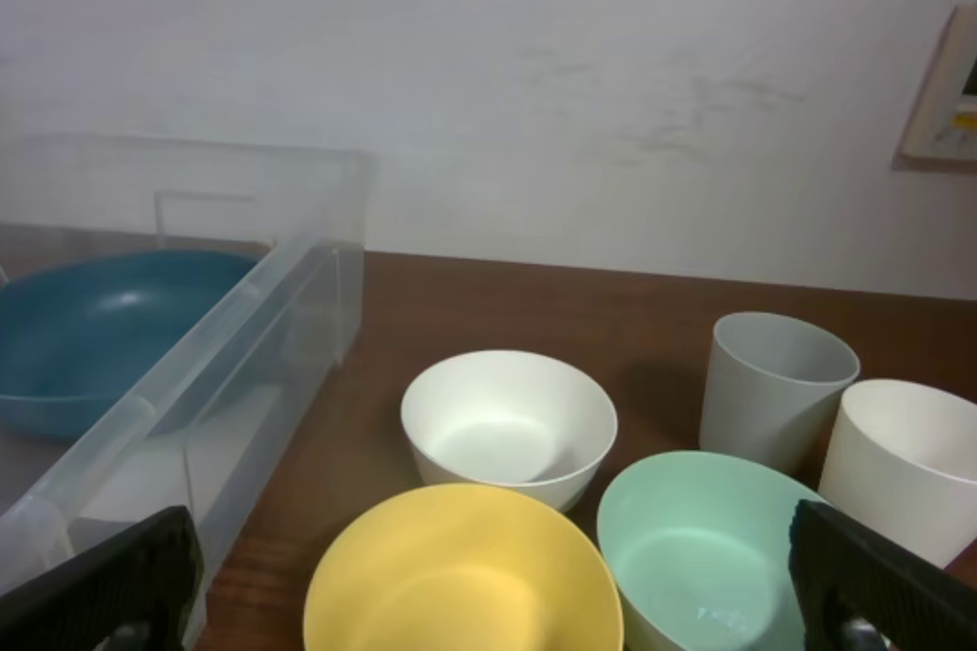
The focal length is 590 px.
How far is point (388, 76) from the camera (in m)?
0.55
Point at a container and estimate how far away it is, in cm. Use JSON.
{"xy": [42, 205], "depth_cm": 44.6}
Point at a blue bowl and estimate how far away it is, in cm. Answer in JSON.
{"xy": [55, 344], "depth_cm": 40.6}
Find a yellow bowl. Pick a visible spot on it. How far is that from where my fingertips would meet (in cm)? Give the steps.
Where the fingertips would meet: pixel (480, 538), depth ≈ 9.5 cm
Yellow bowl: pixel (460, 570), depth ≈ 27.9 cm
Forward = object depth − fingertip depth = 27.9 − 9.5 = 18.4 cm
Right of the fingertips ≈ -1.0 cm
Down from the fingertips ≈ 8.3 cm
Straight-line distance = √(forward² + right² + down²) = √(18.4² + (-1.0)² + 8.3²) = 20.2 cm
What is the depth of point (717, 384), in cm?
33.7
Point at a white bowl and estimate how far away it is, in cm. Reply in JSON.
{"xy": [509, 415], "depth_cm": 38.0}
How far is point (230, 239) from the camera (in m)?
0.48
